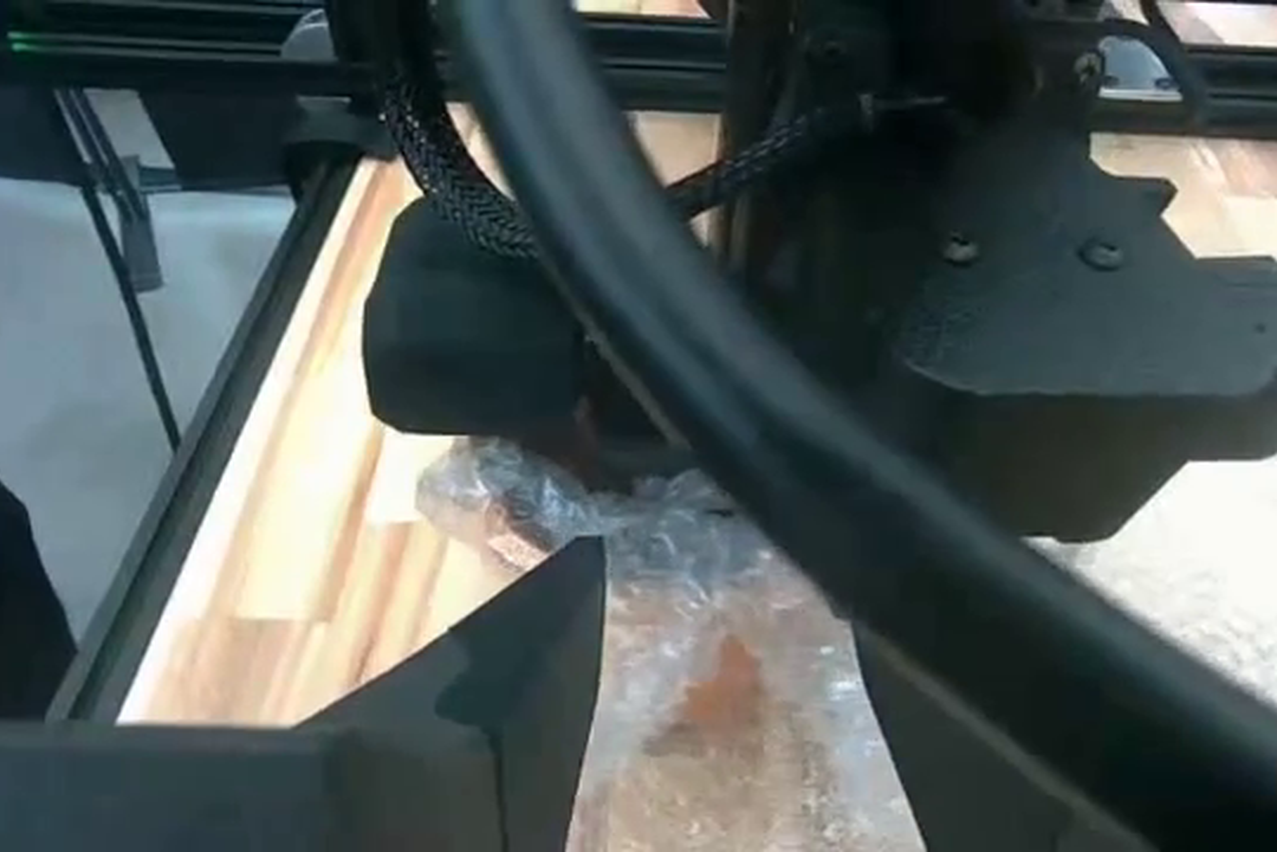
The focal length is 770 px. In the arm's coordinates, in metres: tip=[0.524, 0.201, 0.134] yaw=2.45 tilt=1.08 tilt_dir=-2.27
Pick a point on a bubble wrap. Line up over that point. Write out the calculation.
Bubble wrap: at (736, 765)
Where the gripper would land: (679, 818)
Offset right in the picture ≈ 0.017 m
Offset up in the picture ≈ 0.014 m
Picture right, in the arm's axes = (cos(yaw), sin(yaw)) = (cos(2.45), sin(2.45)) = (-0.770, 0.638)
Picture up, in the arm's axes = (-sin(yaw), cos(yaw)) = (-0.638, -0.770)
Move = offset right × picture right + offset up × picture up = 0.017 × (-0.770, 0.638) + 0.014 × (-0.638, -0.770) = (-0.022, 0.000) m
Target = tip + move = (0.524, 0.201) + (-0.022, 0.000) = (0.502, 0.201) m
Distance to move = √((-0.022)² + 0.000²) = 0.022 m
Lined up before moving (within 0.02 m)? 0.022 ≥ 0.02, so no
